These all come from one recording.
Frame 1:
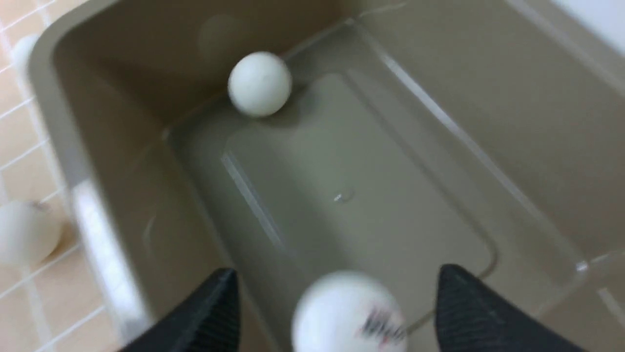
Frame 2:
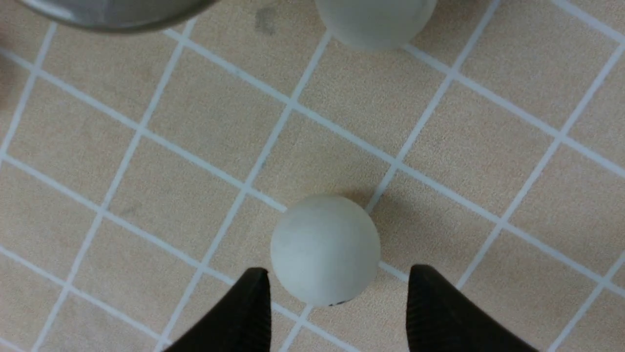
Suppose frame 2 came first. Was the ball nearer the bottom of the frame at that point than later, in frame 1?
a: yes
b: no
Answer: a
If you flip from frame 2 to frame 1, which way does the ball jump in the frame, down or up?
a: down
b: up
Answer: b
